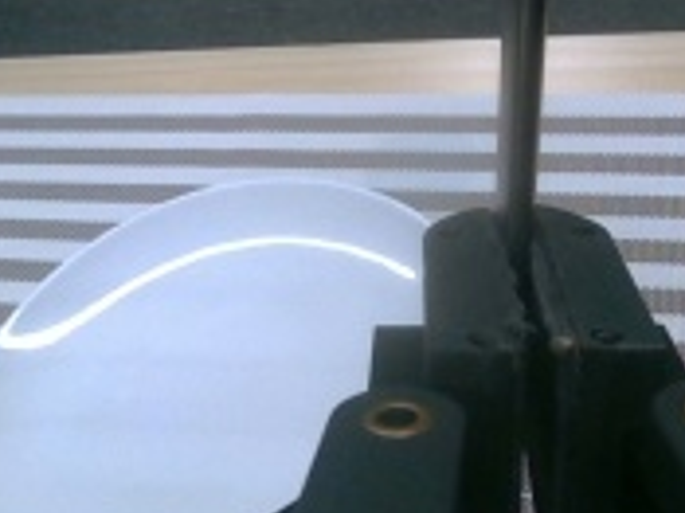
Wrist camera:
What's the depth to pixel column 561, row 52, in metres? The depth is 0.392 m.
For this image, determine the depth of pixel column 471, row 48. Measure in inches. Roughly 16.1 in from the viewpoint.
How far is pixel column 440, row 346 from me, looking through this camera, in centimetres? About 7.9 cm.
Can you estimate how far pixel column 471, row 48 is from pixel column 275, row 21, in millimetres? Looks like 1182 mm.
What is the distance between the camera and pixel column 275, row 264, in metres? About 0.343 m.
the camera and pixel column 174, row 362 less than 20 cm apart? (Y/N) N
